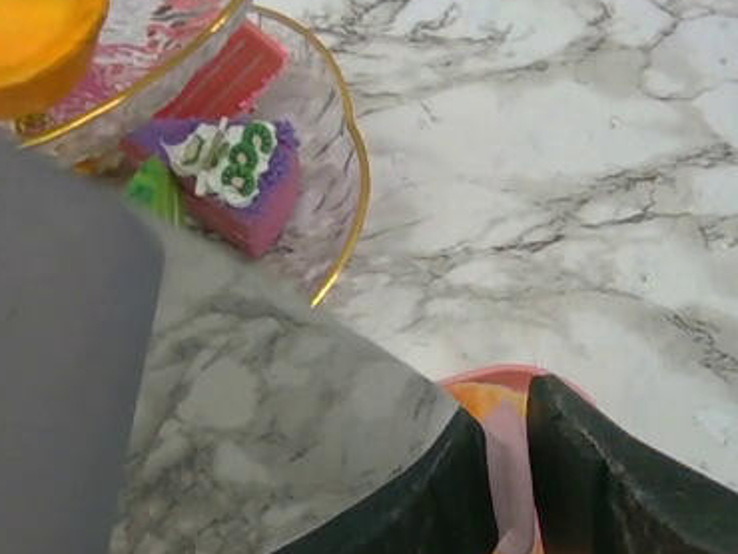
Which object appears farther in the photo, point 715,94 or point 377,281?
point 715,94

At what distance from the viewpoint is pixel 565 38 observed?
39.1cm

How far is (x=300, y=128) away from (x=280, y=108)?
0.013m

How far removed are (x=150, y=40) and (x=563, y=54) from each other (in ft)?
0.744

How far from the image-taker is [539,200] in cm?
33.9

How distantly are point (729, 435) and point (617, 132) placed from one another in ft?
0.487

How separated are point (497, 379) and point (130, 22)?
170 mm

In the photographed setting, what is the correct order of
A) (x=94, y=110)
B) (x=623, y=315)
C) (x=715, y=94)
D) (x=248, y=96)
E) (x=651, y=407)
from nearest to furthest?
(x=94, y=110) → (x=651, y=407) → (x=623, y=315) → (x=248, y=96) → (x=715, y=94)

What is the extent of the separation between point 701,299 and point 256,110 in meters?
0.201

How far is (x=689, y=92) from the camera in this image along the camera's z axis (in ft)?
1.215

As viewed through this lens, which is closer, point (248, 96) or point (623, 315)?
point (623, 315)

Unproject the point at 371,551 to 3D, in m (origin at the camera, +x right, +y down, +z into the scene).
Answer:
(0.000, 0.032, 0.091)

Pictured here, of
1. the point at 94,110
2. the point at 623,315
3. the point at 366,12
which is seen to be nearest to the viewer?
the point at 94,110

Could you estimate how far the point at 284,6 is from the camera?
406 mm

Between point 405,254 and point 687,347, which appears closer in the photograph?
point 687,347

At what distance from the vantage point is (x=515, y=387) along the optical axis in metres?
0.285

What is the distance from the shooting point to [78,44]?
199mm

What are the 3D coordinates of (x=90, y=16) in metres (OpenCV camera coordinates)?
(-0.070, -0.066, 0.202)

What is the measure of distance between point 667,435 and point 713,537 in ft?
0.750

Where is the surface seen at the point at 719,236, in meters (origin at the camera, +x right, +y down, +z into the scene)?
(0.150, -0.017, 0.327)

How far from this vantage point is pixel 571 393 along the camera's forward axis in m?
0.130

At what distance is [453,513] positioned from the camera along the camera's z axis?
0.371 feet

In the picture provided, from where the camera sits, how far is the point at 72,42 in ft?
0.651
